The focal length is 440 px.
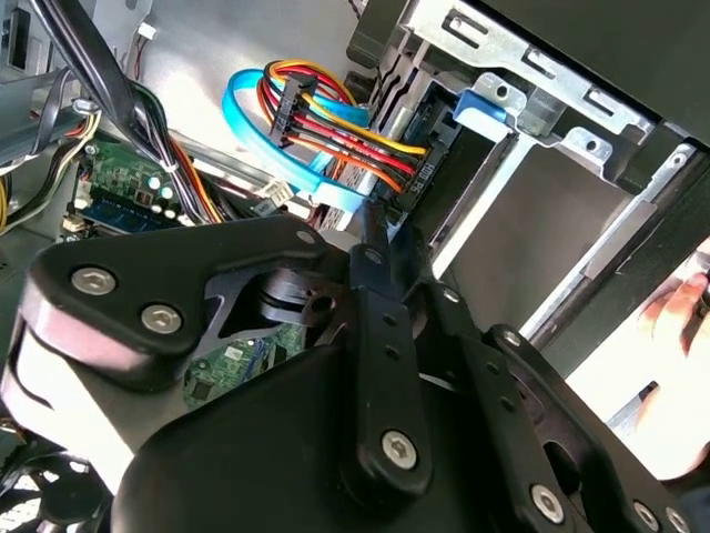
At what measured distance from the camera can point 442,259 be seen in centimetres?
16.6

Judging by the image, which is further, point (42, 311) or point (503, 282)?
point (503, 282)

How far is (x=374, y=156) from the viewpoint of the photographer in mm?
143

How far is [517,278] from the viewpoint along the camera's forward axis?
0.22 meters

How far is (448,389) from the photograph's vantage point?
0.310ft

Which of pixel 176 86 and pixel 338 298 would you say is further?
pixel 176 86

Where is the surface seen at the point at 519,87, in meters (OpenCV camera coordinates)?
(0.051, -0.054, 0.135)

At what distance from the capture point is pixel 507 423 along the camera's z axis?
81mm

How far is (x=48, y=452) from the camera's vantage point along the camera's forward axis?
0.33 meters

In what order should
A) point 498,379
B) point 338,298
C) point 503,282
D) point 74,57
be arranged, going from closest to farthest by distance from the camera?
1. point 498,379
2. point 338,298
3. point 74,57
4. point 503,282

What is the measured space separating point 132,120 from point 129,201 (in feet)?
0.35

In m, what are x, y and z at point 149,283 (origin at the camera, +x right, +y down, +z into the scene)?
(-0.036, 0.004, 0.078)

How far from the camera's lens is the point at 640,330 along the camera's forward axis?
37.9 cm

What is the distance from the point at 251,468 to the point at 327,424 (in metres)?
0.02

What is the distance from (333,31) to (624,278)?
0.21 m

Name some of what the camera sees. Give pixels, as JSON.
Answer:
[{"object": "cable plug", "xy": [416, 179]}]

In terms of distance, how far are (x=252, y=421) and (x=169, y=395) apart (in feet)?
0.05

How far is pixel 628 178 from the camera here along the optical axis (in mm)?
135
